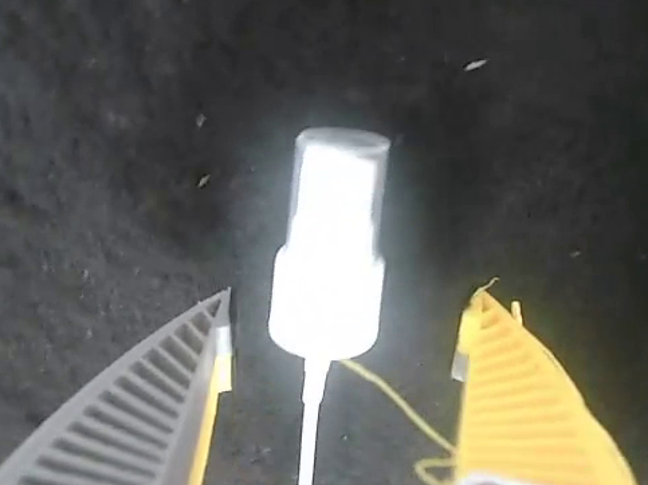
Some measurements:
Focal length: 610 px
(1) Work out how far the spot at pixel <403, 166> is from the camera's viewpoint. (in mm) Roughly is fine.
Solution: about 132 millimeters
(2) What depth would a depth sensor at the camera report for the spot at pixel <503, 165>, in mm? Roughly is fine.
Solution: about 132 millimeters
(3) Tell me the distance from the camera to the spot at pixel <554, 409>. (in mm) Roughly is fine.
Solution: about 96 millimeters
(4) Distance, the spot at pixel <472, 271> to the spot at pixel <57, 82>, in mm? Roughly is fine.
Solution: about 100 millimeters
(5) What's the distance from my viewpoint to the spot at pixel <572, 192>, in mm? Roughly is fine.
Solution: about 134 millimeters
(6) From where this photo was taken, how far away is the spot at pixel <472, 271>, in mm? Roughly is fine.
Solution: about 142 millimeters
(7) If I'm looking through this camera, how far away is the spot at pixel <560, 236>, in mm? Roughly is fine.
Solution: about 138 millimeters
